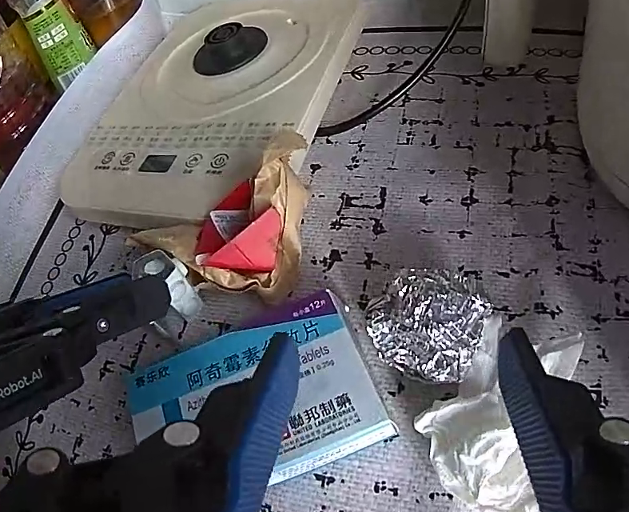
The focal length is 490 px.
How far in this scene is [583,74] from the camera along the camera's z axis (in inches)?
8.25

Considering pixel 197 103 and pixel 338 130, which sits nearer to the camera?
pixel 338 130

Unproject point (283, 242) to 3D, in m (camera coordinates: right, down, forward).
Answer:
(-0.014, -0.006, 0.221)

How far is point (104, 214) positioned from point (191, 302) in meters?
0.089

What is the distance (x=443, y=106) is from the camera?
0.284 m

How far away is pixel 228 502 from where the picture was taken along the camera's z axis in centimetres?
7.3

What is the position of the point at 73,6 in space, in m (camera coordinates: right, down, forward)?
(-0.210, -0.197, 0.336)

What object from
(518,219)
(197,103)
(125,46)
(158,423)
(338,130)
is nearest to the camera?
(158,423)

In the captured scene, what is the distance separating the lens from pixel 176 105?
1.012 ft

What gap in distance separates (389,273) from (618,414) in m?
0.122

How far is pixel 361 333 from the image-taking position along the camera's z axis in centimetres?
21.7

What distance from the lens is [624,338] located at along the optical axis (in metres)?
0.178

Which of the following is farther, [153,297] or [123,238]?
[123,238]

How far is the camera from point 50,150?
13.16 inches

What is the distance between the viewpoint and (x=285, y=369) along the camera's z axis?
11.5cm

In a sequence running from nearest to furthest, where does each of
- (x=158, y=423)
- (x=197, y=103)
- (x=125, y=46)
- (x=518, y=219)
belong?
(x=158, y=423) → (x=518, y=219) → (x=197, y=103) → (x=125, y=46)

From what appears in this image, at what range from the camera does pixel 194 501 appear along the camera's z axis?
0.237 feet

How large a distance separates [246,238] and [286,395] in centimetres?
10.5

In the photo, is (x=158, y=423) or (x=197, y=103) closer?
(x=158, y=423)

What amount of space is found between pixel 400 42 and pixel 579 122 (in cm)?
16.0

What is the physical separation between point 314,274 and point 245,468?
0.163 m

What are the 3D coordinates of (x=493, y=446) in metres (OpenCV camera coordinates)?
(0.058, 0.066, 0.151)

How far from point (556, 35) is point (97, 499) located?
0.369 m
